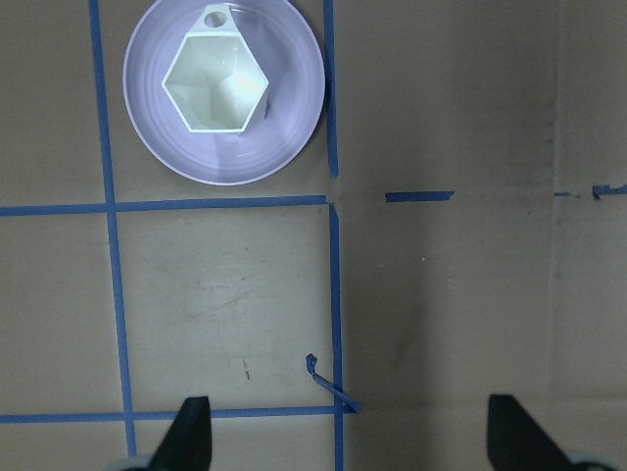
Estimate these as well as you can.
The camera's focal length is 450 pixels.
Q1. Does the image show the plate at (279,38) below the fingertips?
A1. no

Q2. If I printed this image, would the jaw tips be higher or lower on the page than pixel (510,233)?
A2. lower

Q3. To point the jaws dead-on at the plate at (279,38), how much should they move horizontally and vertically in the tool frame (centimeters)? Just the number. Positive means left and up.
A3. (5.0, 22.6)

